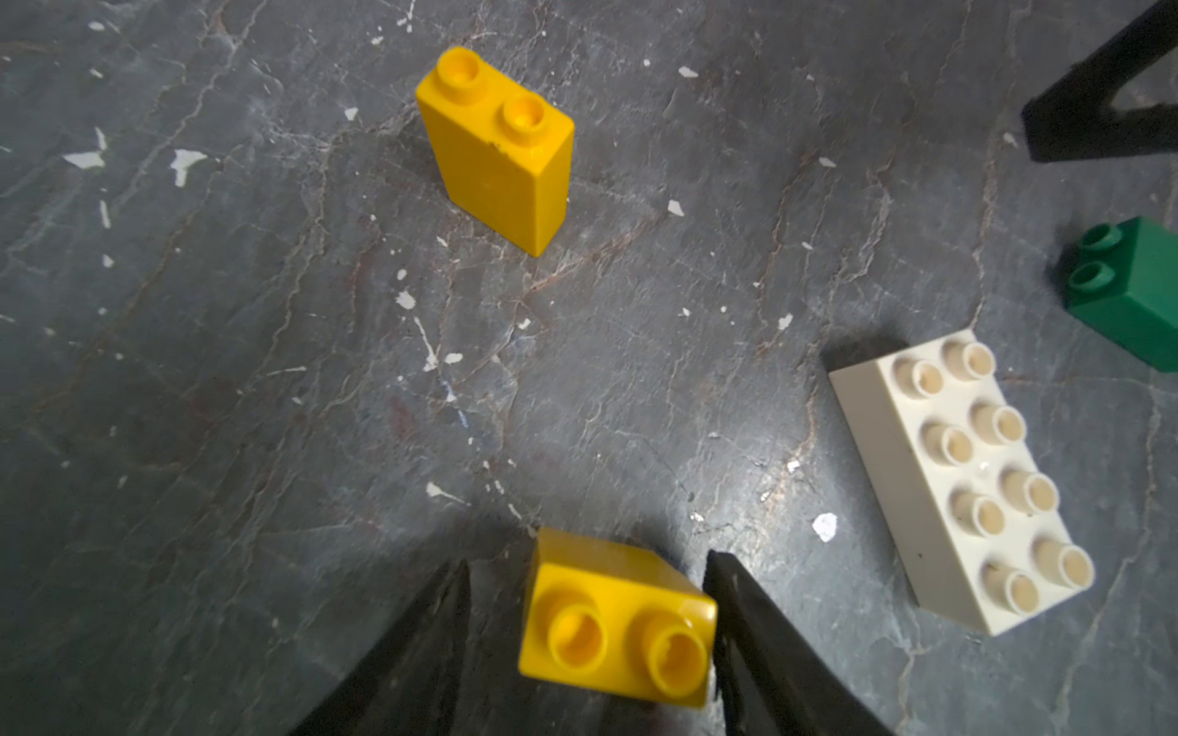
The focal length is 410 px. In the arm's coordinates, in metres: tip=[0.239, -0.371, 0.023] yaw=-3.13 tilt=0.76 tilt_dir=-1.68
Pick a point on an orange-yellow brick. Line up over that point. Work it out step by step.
Orange-yellow brick: at (619, 622)
Spot straight below the gripper: (588, 584)
Offset right in the picture: about 0.002 m
Offset up in the picture: about 0.001 m
Picture right, in the arm's axes = (cos(yaw), sin(yaw)) = (cos(-3.13), sin(-3.13)) = (-1.000, -0.012)
Picture up, in the arm's axes = (-sin(yaw), cos(yaw)) = (0.012, -1.000)
Move = offset right * picture right + offset up * picture up = 0.002 * (-1.000, -0.012) + 0.001 * (0.012, -1.000) = (-0.002, -0.001) m
Goal = tip + move = (0.239, -0.371) + (-0.002, -0.001) = (0.237, -0.372) m
Distance to move = sqrt((-0.002)^2 + (-0.001)^2) = 0.002 m
Lined up to begin with (within 0.02 m)? 0.002 < 0.02, so yes
